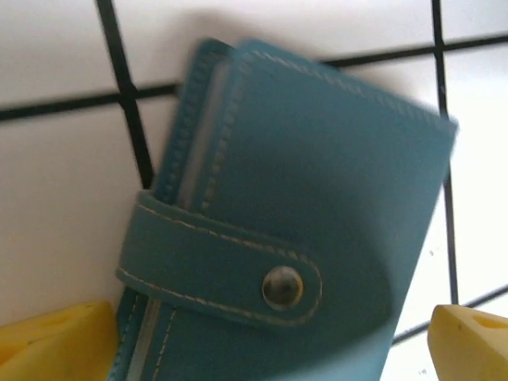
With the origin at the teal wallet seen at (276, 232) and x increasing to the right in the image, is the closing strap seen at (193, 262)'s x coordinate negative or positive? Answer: negative
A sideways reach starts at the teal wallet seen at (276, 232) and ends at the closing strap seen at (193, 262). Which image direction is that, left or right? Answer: left
